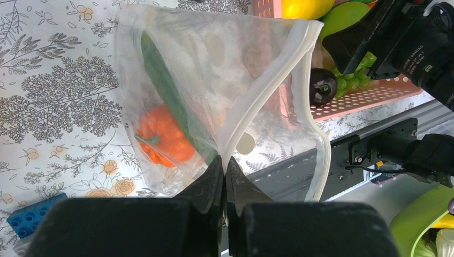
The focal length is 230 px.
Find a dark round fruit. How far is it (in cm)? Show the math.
Position in the image: (324, 80)
Edges: (323, 69), (323, 104)
Span in pixels = 104 - 69 = 35 px
Actual span ≈ 5.5 cm
Depth = focal length × actual span / span in pixels = 230 × 5.5 / 35 = 36.1 cm
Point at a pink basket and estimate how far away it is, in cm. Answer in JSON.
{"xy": [394, 89], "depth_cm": 41.1}
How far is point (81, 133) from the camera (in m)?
0.31
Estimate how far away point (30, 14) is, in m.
0.26
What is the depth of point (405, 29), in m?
0.25
